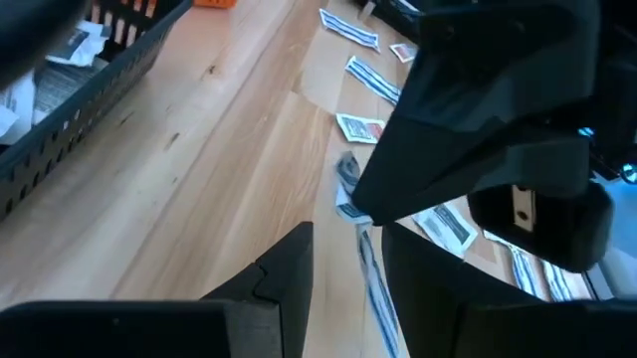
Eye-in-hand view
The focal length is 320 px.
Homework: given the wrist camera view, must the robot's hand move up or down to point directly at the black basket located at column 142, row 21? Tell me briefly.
Should be up.
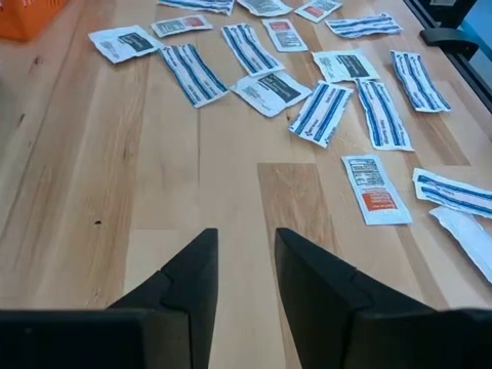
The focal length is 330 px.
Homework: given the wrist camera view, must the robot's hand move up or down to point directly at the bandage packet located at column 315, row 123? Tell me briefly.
Should be up.
